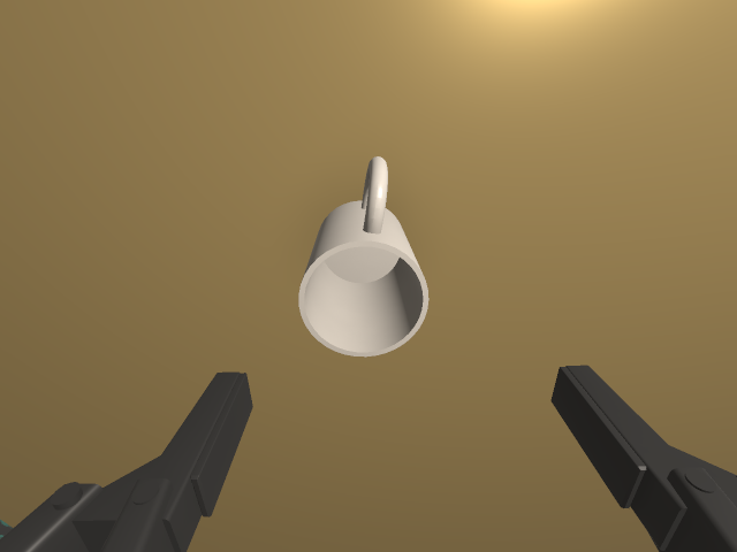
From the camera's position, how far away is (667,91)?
247mm

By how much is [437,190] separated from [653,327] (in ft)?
0.789

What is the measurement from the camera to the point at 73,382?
1.067ft

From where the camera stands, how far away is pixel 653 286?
307 mm

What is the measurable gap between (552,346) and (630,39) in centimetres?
23.9

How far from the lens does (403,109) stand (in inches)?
9.69

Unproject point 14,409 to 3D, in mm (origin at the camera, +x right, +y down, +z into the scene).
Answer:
(-332, 126, 335)

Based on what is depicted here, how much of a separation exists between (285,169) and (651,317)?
1.111 feet

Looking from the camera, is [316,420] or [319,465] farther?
[319,465]

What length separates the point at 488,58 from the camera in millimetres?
236

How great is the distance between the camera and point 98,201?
10.37 inches

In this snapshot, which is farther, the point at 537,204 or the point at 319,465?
the point at 319,465

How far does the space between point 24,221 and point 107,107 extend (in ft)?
0.369

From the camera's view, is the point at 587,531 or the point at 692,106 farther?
the point at 587,531

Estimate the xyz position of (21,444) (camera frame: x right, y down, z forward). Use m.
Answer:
(-0.342, 0.166, 0.352)

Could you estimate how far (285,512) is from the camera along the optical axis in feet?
1.328

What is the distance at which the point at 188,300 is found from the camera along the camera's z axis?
11.70 inches
